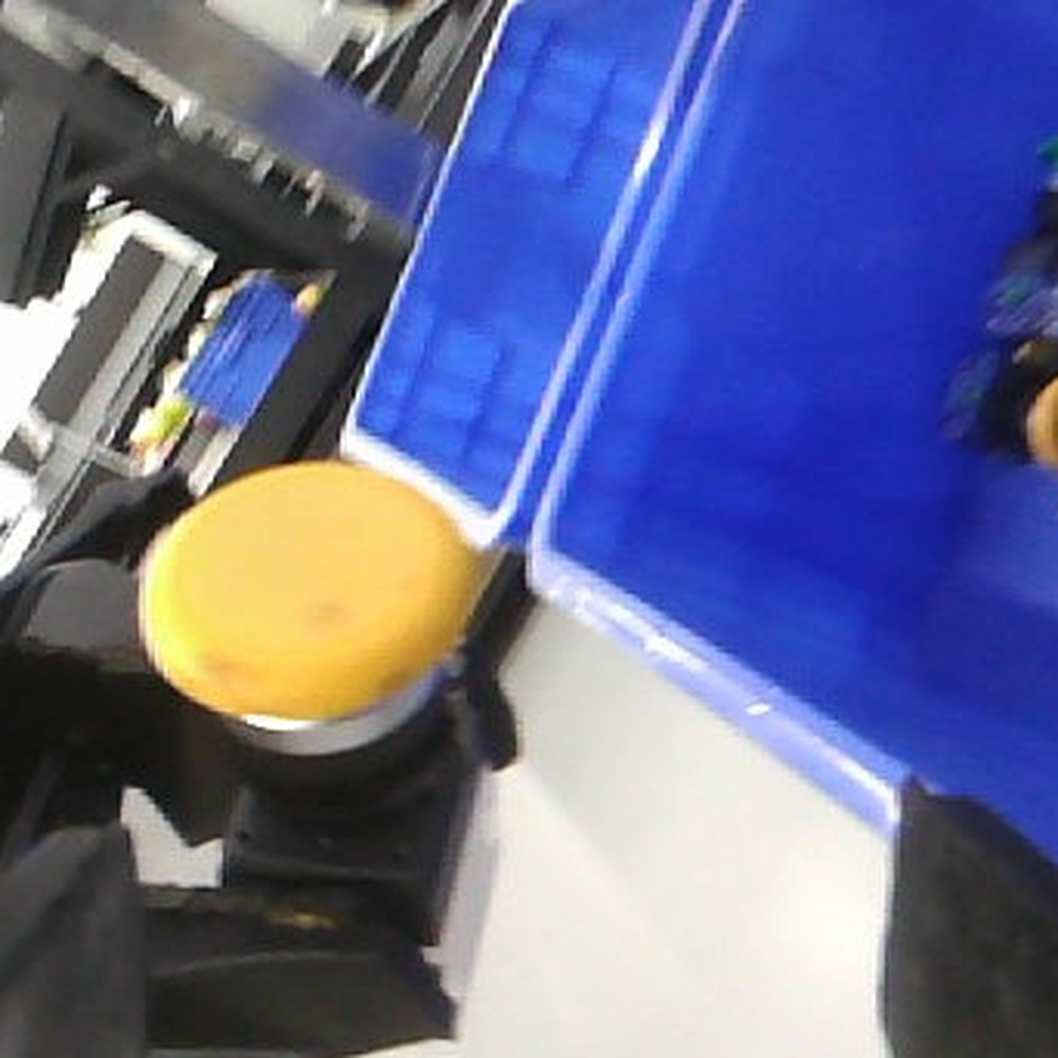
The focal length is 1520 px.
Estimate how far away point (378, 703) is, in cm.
17.9
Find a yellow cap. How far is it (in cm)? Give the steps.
Position in the image: (317, 586)
Edges: (143, 590), (474, 590)
Apparent size = 474 - 143 = 331 px
Actual size ~ 3.8 cm
Depth = focal length * actual size / apparent size = 1520 * 3.8 / 331 = 17.5 cm
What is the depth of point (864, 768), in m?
0.318
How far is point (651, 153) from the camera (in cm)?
59.9
